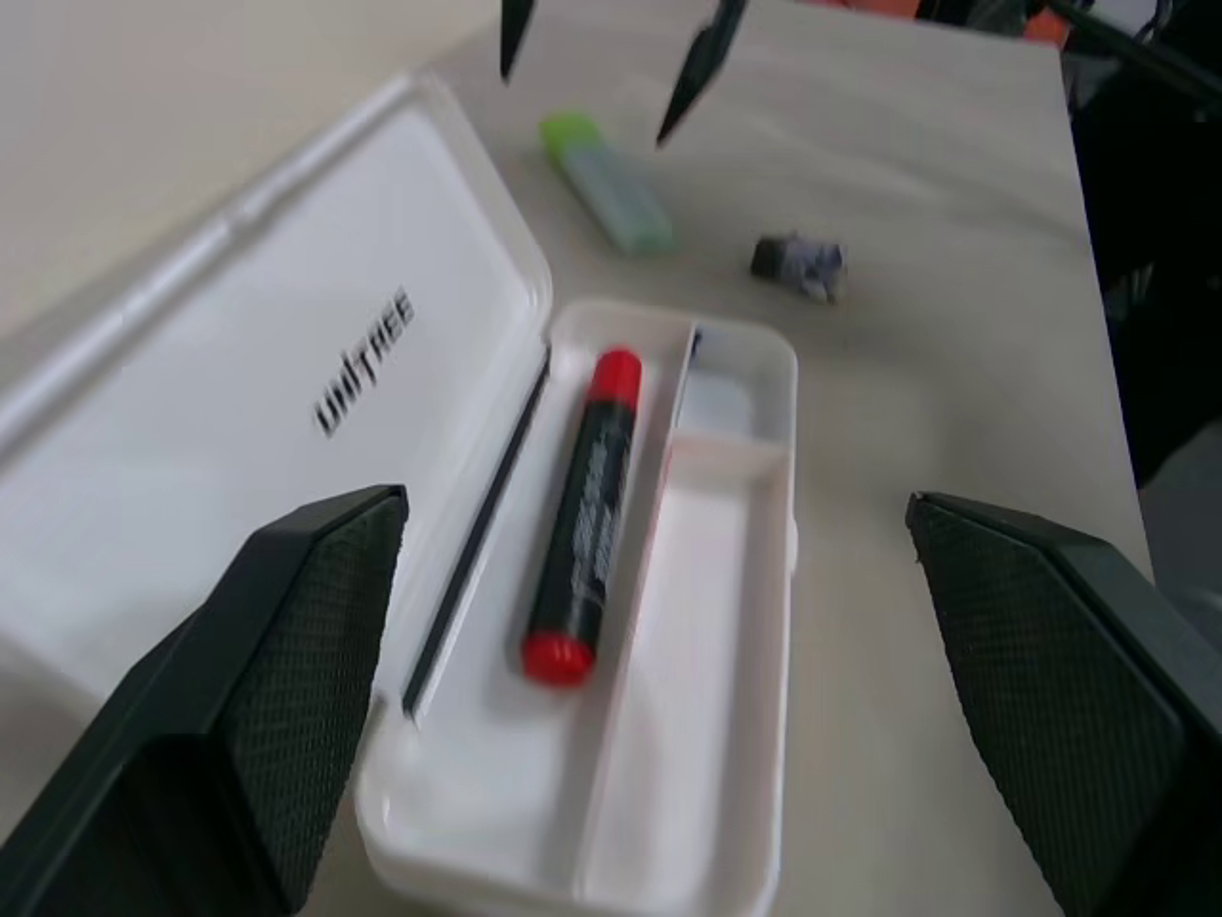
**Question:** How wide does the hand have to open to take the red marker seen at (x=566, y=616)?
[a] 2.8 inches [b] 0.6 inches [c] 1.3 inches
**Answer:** b

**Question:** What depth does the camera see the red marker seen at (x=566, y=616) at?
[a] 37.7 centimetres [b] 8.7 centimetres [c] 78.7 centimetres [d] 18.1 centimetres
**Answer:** d

